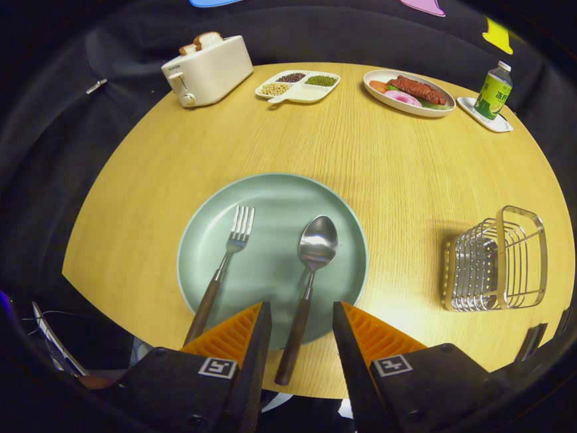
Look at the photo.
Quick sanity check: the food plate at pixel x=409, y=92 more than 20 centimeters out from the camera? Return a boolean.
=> True
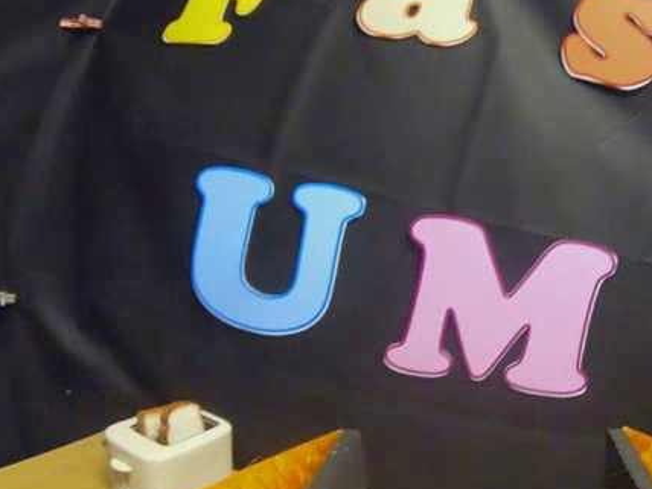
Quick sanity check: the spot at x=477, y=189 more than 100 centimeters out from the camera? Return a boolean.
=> False
